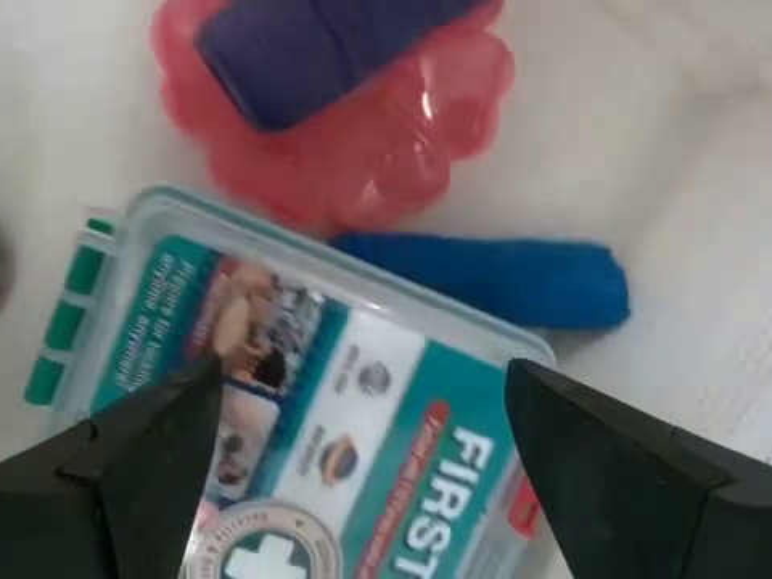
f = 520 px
Distance check: which is closer to the gripper's fingertips, the first-aid packet at pixel (x=306, y=427) or the purple tube at pixel (x=306, y=49)?
A. the purple tube B. the first-aid packet
B.

If the blue tube at pixel (x=491, y=282) were pushed to the first-aid packet at pixel (x=306, y=427), would it move closer to the viewer or farther from the viewer?
A. closer B. farther
A.

To bring the first-aid packet at pixel (x=306, y=427) to the blue tube at pixel (x=491, y=282), should the robot move it toward the left or the right side of the image?
A. right B. left
A.

in this photo, which way does the blue tube at pixel (x=491, y=282) have to slide to end up at the pink-red disc at pixel (x=344, y=121): right or left?
A. right B. left
B.

To widen the gap from the pink-red disc at pixel (x=344, y=121), which vertical direction should the gripper move in the picture?
A. up B. down
B.

The pink-red disc at pixel (x=344, y=121) stays where it is. Does the blue tube at pixel (x=491, y=282) need to move up or down in the image to get there?
A. down B. up
B.

